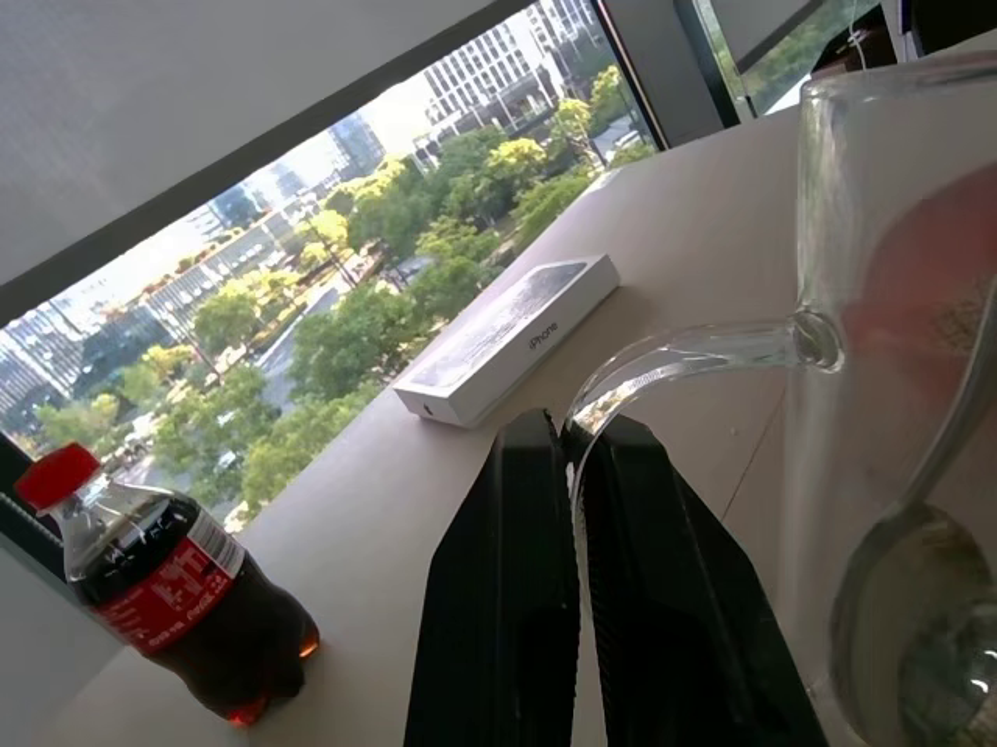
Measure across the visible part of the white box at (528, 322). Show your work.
True size ≈ 18.6 cm
Edges: (420, 415), (606, 257)
Size in pixels = √((606 - 420)² + (415 - 257)²) = 244 px
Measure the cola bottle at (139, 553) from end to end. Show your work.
True size ≈ 16.5 cm
Edges: (37, 461), (295, 693)
Size in pixels = √((295 - 37)² + (693 - 461)²) = 347 px
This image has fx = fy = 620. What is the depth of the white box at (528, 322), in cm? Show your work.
Distance from the camera = focal length × true size / size in pixels = 620 × 18.6 / 244 = 47.3 cm
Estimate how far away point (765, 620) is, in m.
0.061
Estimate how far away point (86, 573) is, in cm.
26.1
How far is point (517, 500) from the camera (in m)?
0.070
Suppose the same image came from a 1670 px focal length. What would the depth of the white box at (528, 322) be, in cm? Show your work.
Distance from the camera = focal length × true size / size in pixels = 1670 × 18.6 / 244 = 127.3 cm
